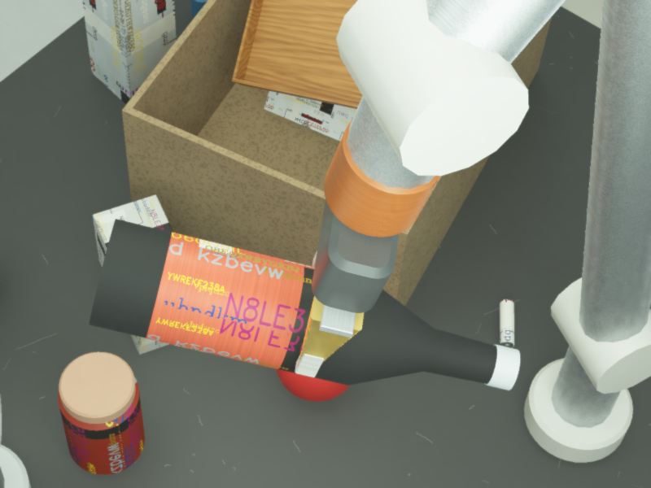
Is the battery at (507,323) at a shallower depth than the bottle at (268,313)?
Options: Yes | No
No
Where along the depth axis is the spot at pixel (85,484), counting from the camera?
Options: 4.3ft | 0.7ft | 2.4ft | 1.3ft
4.3ft
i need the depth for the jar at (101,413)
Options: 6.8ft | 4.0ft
4.0ft
